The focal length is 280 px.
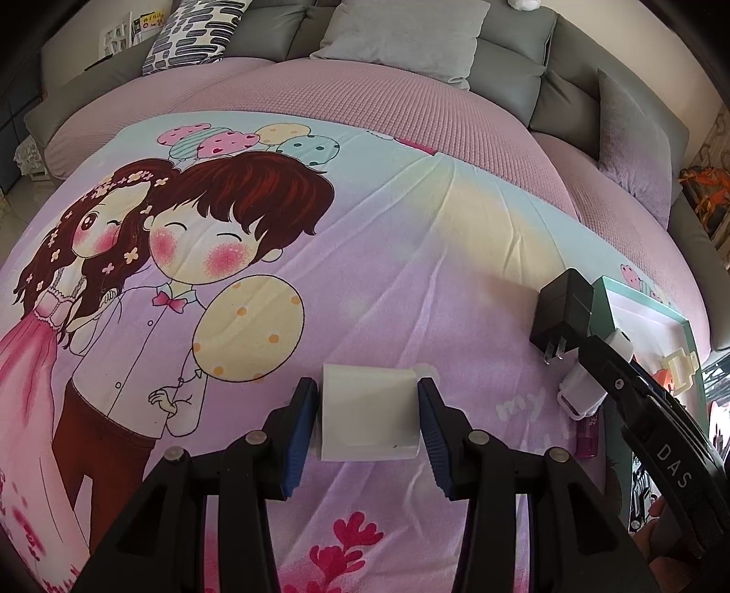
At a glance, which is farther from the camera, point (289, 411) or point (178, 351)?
point (178, 351)

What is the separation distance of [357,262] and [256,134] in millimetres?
195

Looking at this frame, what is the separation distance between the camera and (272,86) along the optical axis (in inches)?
13.35

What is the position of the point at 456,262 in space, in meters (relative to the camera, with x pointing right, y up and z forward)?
(0.065, 0.036, 0.186)

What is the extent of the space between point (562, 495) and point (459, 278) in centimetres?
15.1

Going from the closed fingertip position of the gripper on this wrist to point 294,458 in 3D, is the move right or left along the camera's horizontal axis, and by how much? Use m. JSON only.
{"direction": "left", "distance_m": 0.021}

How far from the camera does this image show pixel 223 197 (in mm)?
178

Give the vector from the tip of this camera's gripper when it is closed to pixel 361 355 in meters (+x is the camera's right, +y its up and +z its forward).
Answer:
(-0.001, 0.013, 0.015)

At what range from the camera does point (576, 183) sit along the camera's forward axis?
408 millimetres

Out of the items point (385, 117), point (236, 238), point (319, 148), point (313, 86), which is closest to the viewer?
point (236, 238)

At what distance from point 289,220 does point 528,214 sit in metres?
0.232

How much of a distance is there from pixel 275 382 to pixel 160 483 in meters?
0.084

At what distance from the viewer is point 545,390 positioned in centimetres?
15.3

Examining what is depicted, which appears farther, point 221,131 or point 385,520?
point 221,131

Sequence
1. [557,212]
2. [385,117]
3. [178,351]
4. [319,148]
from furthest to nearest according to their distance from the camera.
[385,117], [557,212], [319,148], [178,351]

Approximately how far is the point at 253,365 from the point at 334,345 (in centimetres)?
4.4

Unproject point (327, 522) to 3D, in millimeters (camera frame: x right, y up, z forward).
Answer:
(-17, -95, 102)

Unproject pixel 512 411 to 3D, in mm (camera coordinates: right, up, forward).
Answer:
(89, -58, 144)

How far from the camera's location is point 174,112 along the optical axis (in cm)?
30.3

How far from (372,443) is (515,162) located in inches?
16.25

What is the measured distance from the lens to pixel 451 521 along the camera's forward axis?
0.110 meters

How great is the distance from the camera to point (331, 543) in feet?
0.318

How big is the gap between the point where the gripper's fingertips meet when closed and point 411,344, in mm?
39

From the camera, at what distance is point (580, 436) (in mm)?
137

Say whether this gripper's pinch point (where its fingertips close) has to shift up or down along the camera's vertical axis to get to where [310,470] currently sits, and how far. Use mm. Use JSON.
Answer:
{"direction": "down", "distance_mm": 38}

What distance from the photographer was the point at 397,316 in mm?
159

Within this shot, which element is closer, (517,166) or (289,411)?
(289,411)
